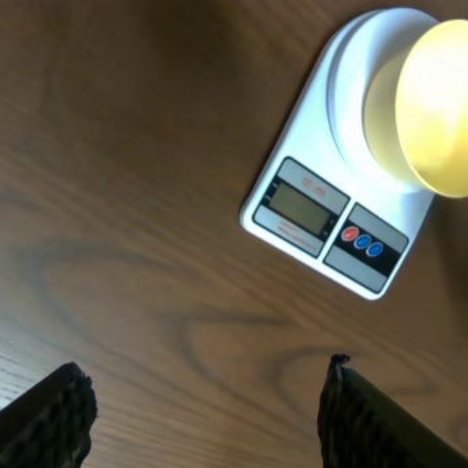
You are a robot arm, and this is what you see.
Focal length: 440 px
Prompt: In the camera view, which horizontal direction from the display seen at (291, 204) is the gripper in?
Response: left

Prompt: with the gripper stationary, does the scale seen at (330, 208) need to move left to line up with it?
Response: yes

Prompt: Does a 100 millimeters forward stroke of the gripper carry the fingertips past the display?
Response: no

